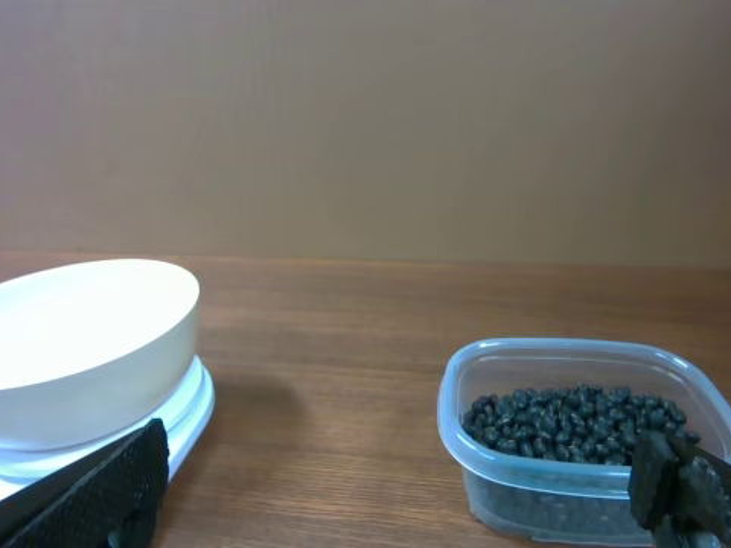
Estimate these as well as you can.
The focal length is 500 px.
How far to the side of the end effector does the bowl near (63, 349) lie?
=> left 269 mm
Would a 410 mm advance of the TCP along its approach vector fall short of the bowl near (63, 349)?
=> no
